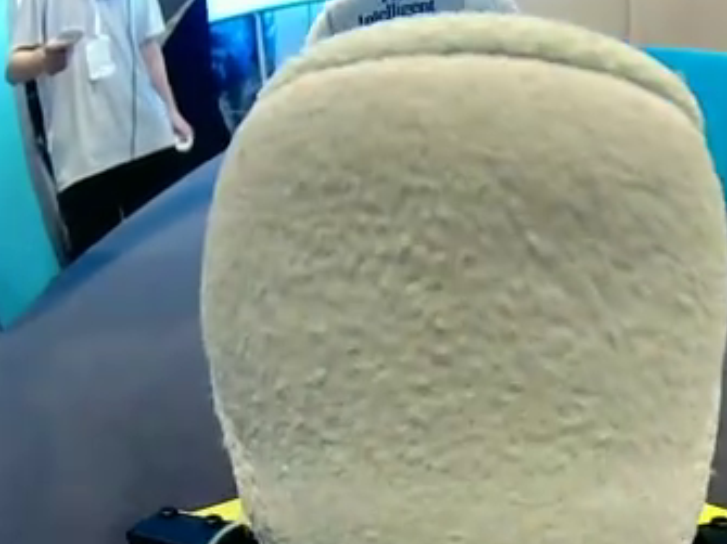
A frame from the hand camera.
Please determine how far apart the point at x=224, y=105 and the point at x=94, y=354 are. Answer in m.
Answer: They're about 2.002 meters apart.
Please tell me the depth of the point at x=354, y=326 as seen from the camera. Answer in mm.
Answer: Approximately 49 millimeters.
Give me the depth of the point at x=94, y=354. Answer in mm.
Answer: 247 millimeters.
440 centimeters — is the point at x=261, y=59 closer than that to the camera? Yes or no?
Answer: yes
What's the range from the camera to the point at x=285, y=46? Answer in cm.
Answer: Roughly 184.6 centimeters.
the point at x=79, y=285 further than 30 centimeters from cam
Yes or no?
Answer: yes
